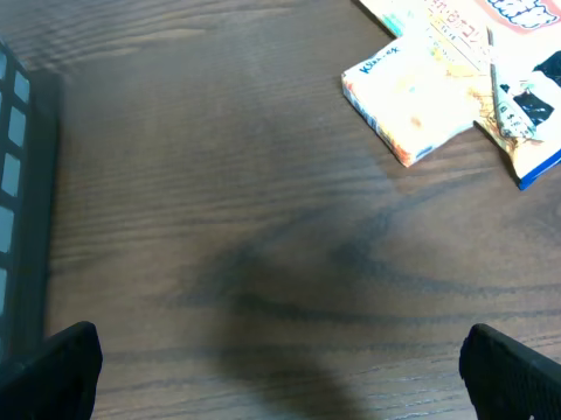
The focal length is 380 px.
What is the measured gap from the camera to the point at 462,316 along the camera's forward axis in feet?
0.683

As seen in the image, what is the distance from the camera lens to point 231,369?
0.712 feet

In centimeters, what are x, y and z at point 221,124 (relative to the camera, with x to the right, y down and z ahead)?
(-4.3, -6.3, 27.8)

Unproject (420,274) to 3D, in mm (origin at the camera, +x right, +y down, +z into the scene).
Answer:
(81, 37, 219)

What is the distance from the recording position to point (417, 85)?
0.764 feet

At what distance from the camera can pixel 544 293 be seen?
0.206m

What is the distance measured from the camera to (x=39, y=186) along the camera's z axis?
266 mm

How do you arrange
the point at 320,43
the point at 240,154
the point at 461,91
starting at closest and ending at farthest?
the point at 461,91 → the point at 240,154 → the point at 320,43

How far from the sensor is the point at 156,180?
270 mm

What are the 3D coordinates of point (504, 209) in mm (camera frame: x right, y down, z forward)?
(133, 0, 225)

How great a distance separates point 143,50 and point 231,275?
212mm

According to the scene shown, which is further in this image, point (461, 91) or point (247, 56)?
point (247, 56)

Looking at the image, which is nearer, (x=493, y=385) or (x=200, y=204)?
(x=493, y=385)

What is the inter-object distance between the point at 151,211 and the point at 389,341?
17.4 cm

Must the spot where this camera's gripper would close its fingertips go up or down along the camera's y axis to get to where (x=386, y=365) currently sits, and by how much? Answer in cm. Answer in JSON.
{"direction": "down", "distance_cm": 5.1}

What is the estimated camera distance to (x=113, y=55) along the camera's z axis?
32.2 cm

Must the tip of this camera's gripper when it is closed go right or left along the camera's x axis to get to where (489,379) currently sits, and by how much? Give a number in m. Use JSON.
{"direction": "right", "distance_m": 0.047}

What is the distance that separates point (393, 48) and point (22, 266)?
27.4 cm

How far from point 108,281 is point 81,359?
174 millimetres

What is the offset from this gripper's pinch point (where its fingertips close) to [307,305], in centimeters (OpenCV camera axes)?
(1.8, 2.2, 12.8)

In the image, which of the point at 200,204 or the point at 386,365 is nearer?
the point at 386,365

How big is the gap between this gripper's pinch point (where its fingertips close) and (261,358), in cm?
13.2

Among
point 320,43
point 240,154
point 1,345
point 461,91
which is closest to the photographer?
point 1,345

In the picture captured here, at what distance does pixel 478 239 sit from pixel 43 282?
0.279 metres

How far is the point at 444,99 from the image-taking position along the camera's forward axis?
0.228 m

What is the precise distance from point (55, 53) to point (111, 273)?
0.220 m

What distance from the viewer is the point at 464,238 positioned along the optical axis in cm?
22.3
